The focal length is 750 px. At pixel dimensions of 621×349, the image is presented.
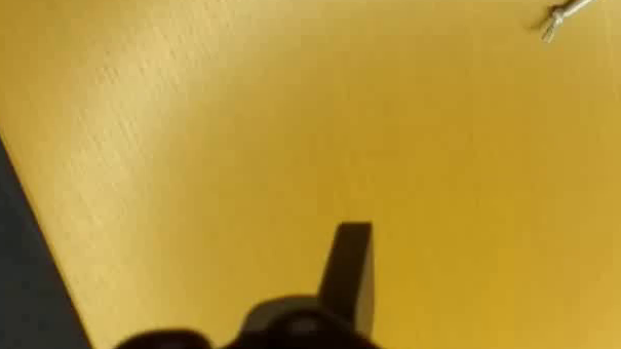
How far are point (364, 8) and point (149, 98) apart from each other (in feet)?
0.54

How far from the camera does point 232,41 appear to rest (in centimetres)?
54.0

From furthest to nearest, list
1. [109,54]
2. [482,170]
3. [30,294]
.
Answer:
1. [30,294]
2. [482,170]
3. [109,54]

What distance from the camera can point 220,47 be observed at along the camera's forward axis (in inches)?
21.32

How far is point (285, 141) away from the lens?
22.88 inches

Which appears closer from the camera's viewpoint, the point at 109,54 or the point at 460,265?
the point at 109,54

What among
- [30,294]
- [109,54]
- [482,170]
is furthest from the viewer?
[30,294]

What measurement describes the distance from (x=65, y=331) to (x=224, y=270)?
20.6cm

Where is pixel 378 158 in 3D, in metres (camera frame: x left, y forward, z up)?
(-0.054, 0.594, 0.013)

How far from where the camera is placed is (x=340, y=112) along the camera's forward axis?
0.57 m

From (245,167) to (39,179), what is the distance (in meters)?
0.14

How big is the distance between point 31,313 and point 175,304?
17.1 centimetres

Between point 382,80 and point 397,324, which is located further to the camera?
point 397,324

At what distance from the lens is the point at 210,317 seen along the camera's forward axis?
2.146ft

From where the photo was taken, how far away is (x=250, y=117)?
0.57m

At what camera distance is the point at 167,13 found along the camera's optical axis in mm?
528

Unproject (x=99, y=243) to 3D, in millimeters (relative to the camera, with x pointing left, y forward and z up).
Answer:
(157, 610, -52)

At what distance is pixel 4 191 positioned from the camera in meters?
0.67

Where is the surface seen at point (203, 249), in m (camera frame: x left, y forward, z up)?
(0.082, 0.622, -0.059)

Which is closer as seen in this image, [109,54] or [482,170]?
[109,54]

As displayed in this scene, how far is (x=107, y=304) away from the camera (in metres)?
0.64

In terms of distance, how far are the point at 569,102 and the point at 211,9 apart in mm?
283

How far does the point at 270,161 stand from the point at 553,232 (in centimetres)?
25.7
